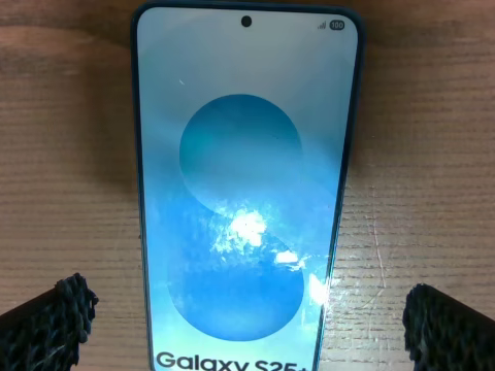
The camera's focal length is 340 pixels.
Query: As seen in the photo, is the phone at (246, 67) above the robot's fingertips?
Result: yes
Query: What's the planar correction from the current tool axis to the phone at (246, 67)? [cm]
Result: right: 0.1; up: 5.9
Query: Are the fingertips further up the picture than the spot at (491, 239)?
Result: no
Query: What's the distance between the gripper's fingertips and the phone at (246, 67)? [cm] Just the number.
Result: 7.2
